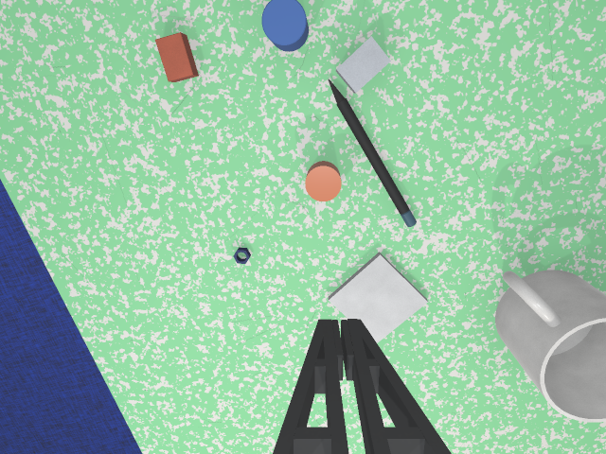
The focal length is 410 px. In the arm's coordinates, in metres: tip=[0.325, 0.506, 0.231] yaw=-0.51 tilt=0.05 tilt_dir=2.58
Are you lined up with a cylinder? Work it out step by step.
Cylinder: at (323, 181)
Going straight down, the gripper lands at: (331, 190)
Offset right in the image ≈ -0.007 m
Offset up in the image ≈ 0.008 m
Image right, in the arm's axes = (cos(yaw), sin(yaw)) = (cos(-0.51), sin(-0.51)) = (0.873, -0.488)
Image up, in the arm's axes = (-sin(yaw), cos(yaw)) = (0.488, 0.873)
Move = offset right * image right + offset up * image up = -0.007 * (0.873, -0.488) + 0.008 * (0.488, 0.873) = (-0.002, 0.010) m
New position = tip + move = (0.325, 0.506) + (-0.002, 0.010) = (0.323, 0.516) m
Distance to move = sqrt((-0.002)^2 + 0.010^2) = 0.010 m
Lined up (within 0.02 m)? 0.010 < 0.02, so yes
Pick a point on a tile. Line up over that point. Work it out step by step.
Tile: at (378, 297)
Going straight down, the gripper lands at: (331, 190)
Offset right in the image ≈ 0.043 m
Offset up in the image ≈ -0.102 m
Image right, in the arm's axes = (cos(yaw), sin(yaw)) = (cos(-0.51), sin(-0.51)) = (0.873, -0.488)
Image up, in the arm's axes = (-sin(yaw), cos(yaw)) = (0.488, 0.873)
Move = offset right * image right + offset up * image up = 0.043 * (0.873, -0.488) + (-0.102) * (0.488, 0.873) = (-0.012, -0.110) m
New position = tip + move = (0.325, 0.506) + (-0.012, -0.110) = (0.313, 0.396) m
Distance to move = sqrt((-0.012)^2 + (-0.110)^2) = 0.111 m
Lined up before the move (within 0.02 m)? 0.111 >= 0.02, so no
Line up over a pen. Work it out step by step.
Pen: at (373, 156)
Going straight down, the gripper lands at: (331, 190)
Offset right in the image ≈ 0.034 m
Offset up in the image ≈ 0.024 m
Image right, in the arm's axes = (cos(yaw), sin(yaw)) = (cos(-0.51), sin(-0.51)) = (0.873, -0.488)
Image up, in the arm's axes = (-sin(yaw), cos(yaw)) = (0.488, 0.873)
Move = offset right * image right + offset up * image up = 0.034 * (0.873, -0.488) + 0.024 * (0.488, 0.873) = (0.041, 0.004) m
New position = tip + move = (0.325, 0.506) + (0.041, 0.004) = (0.366, 0.510) m
Distance to move = sqrt(0.041^2 + 0.004^2) = 0.041 m
Lined up before the move (within 0.02 m)? 0.041 >= 0.02, so no
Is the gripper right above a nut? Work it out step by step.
Nut: at (240, 260)
Going straight down, the gripper lands at: (331, 190)
Offset right in the image ≈ -0.080 m
Offset up in the image ≈ -0.069 m
Image right, in the arm's axes = (cos(yaw), sin(yaw)) = (cos(-0.51), sin(-0.51)) = (0.873, -0.488)
Image up, in the arm's axes = (-sin(yaw), cos(yaw)) = (0.488, 0.873)
Move = offset right * image right + offset up * image up = -0.080 * (0.873, -0.488) + (-0.069) * (0.488, 0.873) = (-0.104, -0.021) m
New position = tip + move = (0.325, 0.506) + (-0.104, -0.021) = (0.221, 0.485) m
Distance to move = sqrt((-0.104)^2 + (-0.021)^2) = 0.106 m
Lined up (within 0.02 m)? 0.106 >= 0.02, so no
